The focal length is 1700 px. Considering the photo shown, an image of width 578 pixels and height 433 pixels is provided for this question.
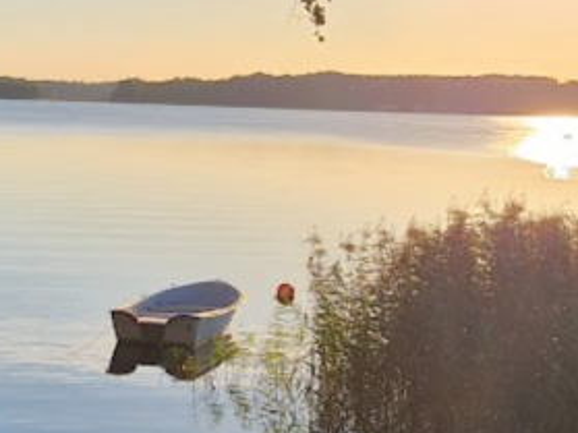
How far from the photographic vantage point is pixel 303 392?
32.8 metres

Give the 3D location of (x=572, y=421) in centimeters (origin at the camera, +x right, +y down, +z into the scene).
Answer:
(404, 293, 2446)

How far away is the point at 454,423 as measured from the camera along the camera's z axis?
25.9 metres

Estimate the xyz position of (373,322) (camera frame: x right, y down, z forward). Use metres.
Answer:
(1.35, 1.69, 27.34)

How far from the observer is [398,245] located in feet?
93.7

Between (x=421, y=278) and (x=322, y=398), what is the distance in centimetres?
297

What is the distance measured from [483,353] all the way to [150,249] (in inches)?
1821

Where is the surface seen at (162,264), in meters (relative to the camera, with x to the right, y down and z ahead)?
(-4.89, 1.85, 65.76)

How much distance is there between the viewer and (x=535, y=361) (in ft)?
82.9

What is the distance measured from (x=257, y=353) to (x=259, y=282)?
1766 centimetres

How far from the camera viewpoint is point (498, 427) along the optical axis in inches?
993

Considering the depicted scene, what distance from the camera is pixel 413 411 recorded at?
2676cm

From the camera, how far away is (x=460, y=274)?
1059 inches

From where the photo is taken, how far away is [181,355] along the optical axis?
44051 mm

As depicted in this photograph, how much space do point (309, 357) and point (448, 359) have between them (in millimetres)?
5094

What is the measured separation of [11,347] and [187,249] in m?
27.3

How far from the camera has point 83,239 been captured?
245 feet
